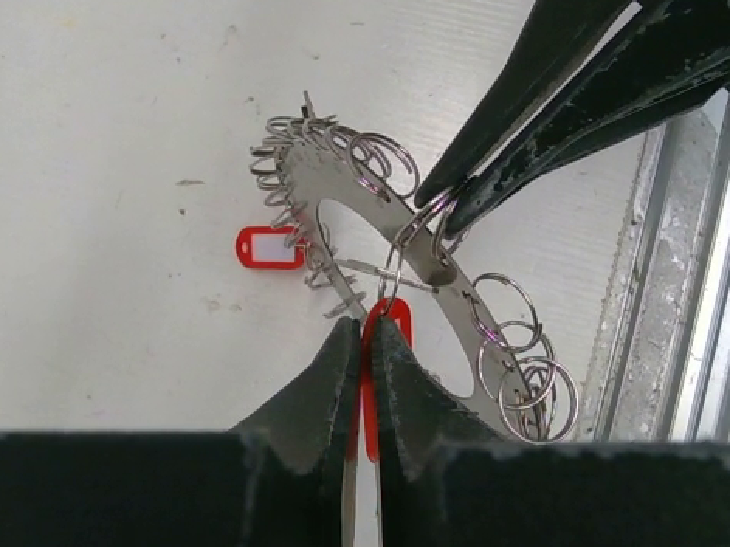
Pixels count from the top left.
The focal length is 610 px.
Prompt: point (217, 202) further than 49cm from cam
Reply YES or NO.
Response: NO

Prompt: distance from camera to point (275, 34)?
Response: 33.4cm

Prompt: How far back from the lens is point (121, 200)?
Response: 33.2cm

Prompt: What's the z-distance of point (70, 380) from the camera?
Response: 32.6cm

